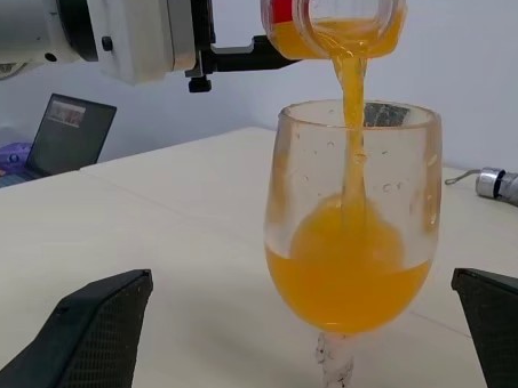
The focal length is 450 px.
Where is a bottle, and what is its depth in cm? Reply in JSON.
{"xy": [320, 11], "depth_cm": 15.7}
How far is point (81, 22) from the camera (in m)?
0.20
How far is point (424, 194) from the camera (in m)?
0.17
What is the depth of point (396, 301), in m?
0.17
